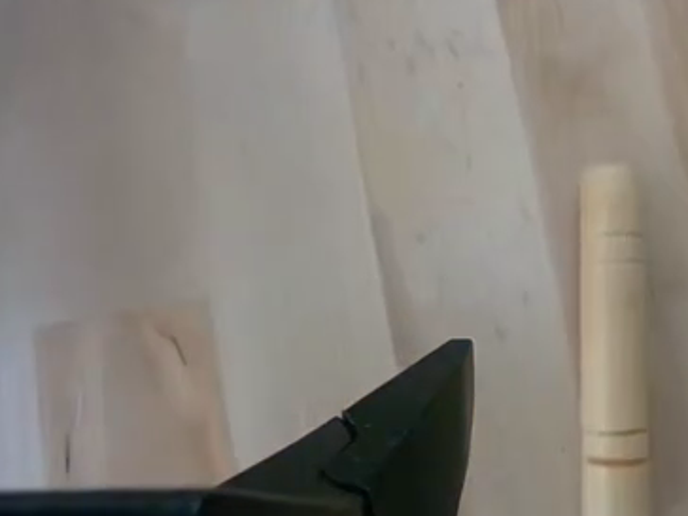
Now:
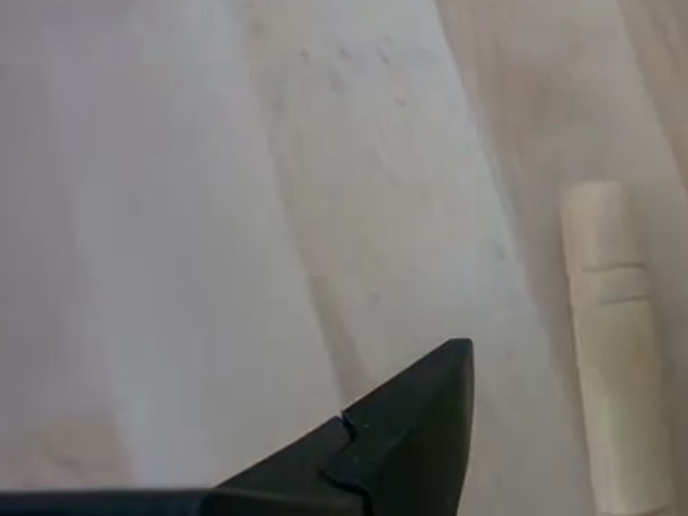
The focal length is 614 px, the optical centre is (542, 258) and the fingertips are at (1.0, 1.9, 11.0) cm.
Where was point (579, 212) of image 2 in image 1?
[595, 188]
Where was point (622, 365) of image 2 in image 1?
[617, 310]
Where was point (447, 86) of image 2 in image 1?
[500, 76]
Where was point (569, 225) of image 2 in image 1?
[586, 198]
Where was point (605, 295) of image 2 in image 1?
[609, 256]
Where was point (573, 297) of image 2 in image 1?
[582, 255]
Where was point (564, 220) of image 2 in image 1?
[582, 192]
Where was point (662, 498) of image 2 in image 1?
[638, 421]
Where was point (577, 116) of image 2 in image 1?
[603, 106]
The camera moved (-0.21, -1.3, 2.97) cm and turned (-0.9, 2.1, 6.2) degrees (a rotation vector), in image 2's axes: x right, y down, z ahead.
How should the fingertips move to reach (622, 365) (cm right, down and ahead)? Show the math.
In image 1: (617, 310)
Lens distortion: small
Without the rotation = (617, 310) rotated by (0.9, -2.1, -6.2) degrees = (599, 293)
Shift in y = 293 − 365 = -72 px
Pixels from centre = 293 − 258 = 35 px
Depth = (focal length × move down − pixels from centre × move ahead) / shift = (614 × (-1.3) − 35 × 2.97) / (-72) = (-798.2 − 103.95) / (-72) = -902.15 / (-72) = 12.5 cm
Right of the camera = (x − centre x) × depth / focal length = (622 − 542) × 12.5 / 614 = 1.6 cm
Down from the camera = (y − centre y) × depth / focal length = (365 − 258) × 12.5 / 614 = 2.2 cm
Offset = (right, down, depth) − fingertips = (1.6, 2.2, 12.5) − (1.0, 1.9, 11.0) = (0.6, 0.3, 1.5) cm
If I closed now, would that point be between the fingertips? maybe
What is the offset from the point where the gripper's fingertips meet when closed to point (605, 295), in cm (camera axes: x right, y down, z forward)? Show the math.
In image 1: (609, 256)
Lens distortion: small
Without the rotation = (609, 256) rotated by (0.9, -2.1, -6.2) degrees = (585, 240)
Shift in y = 240 − 295 = -55 px
Pixels from centre = 240 − 258 = -18 px
Depth = (focal length × move down − pixels from centre × move ahead) / shift = (614 × (-1.3) − (-18) × 2.97) / (-55) = (-798.2 − (-53.46)) / (-55) = -744.74 / (-55) = 13.5 cm
Right of the camera = (x − centre x) × depth / focal length = (605 − 542) × 13.5 / 614 = 1.4 cm
Down from the camera = (y − centre y) × depth / focal length = (295 − 258) × 13.5 / 614 = 0.8 cm
Offset = (right, down, depth) − fingertips = (1.4, 0.8, 13.5) − (1.0, 1.9, 11.0) = (0.4, -1.1, 2.5) cm
If I closed now, would that point be between the fingertips? no
